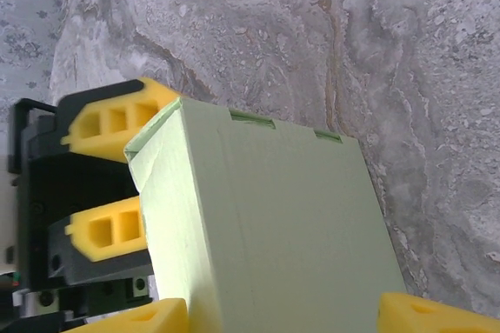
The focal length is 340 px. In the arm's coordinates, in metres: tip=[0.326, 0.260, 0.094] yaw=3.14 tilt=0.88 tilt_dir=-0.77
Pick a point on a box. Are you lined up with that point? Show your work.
Box: pixel (278, 234)
Spot straight below the gripper: (283, 310)
Gap right in the image ≈ -0.008 m
Gap up in the image ≈ 0.020 m
Image right, in the arm's axes = (cos(yaw), sin(yaw)) = (cos(3.14), sin(3.14)) = (-1.000, 0.002)
Image up, in the arm's axes = (-sin(yaw), cos(yaw)) = (-0.002, -1.000)
Move = gap right × image right + gap up × image up = -0.008 × (-1.000, 0.002) + 0.020 × (-0.002, -1.000) = (0.008, -0.020) m
Target = tip + move = (0.326, 0.260) + (0.008, -0.020) = (0.334, 0.240) m
Length of the move = √(0.008² + (-0.020)²) = 0.022 m
Lined up (within 0.02 m)? 0.022 ≥ 0.02, so no
